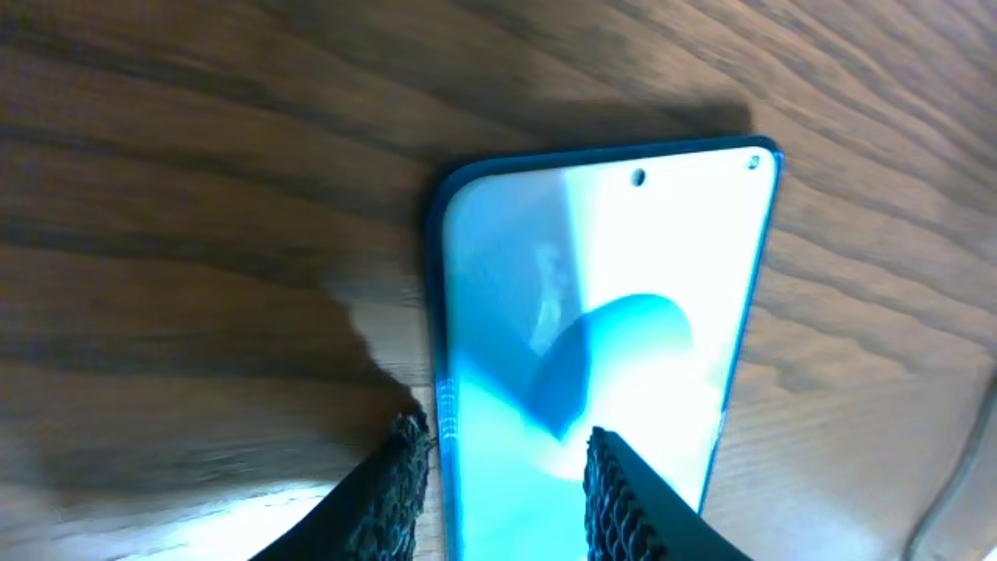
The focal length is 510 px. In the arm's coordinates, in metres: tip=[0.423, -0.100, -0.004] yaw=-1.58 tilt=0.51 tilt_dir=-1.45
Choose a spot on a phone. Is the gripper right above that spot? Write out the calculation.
Phone: pixel (594, 250)
Where the gripper would land: (493, 454)
Offset right in the picture ≈ 0.020 m
Offset up in the picture ≈ 0.038 m
Picture right, in the arm's axes = (cos(yaw), sin(yaw)) = (cos(-1.58), sin(-1.58)) = (-0.009, -1.000)
Picture up, in the arm's axes = (-sin(yaw), cos(yaw)) = (1.000, -0.009)
Move = offset right * picture right + offset up * picture up = 0.020 * (-0.009, -1.000) + 0.038 * (1.000, -0.009) = (0.038, -0.020) m
New position = tip + move = (0.423, -0.100) + (0.038, -0.020) = (0.461, -0.120) m
Length of the move = sqrt(0.038^2 + (-0.020)^2) = 0.043 m
Lined up (within 0.02 m)? 0.043 >= 0.02, so no
